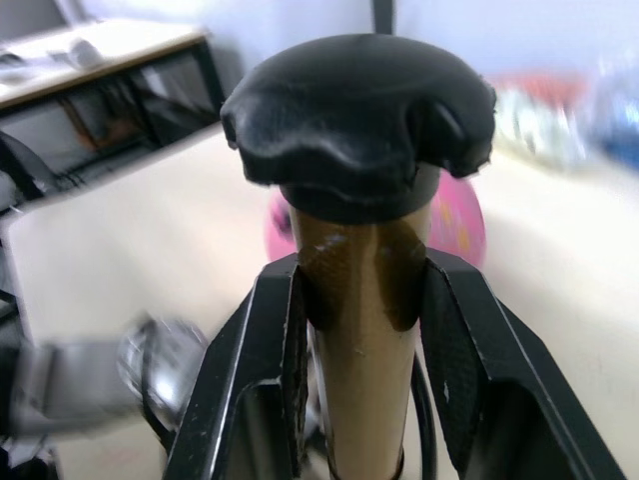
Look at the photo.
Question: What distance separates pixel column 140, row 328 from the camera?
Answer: 272 mm

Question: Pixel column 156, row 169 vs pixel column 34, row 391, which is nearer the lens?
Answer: pixel column 34, row 391

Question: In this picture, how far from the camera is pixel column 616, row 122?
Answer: 460 mm

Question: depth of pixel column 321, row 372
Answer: 102 mm

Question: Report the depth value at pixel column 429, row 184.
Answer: 69 mm

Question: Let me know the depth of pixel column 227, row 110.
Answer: 65 mm

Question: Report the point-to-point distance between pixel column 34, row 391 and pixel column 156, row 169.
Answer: 540 mm

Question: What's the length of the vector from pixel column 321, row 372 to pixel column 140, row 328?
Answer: 214 mm

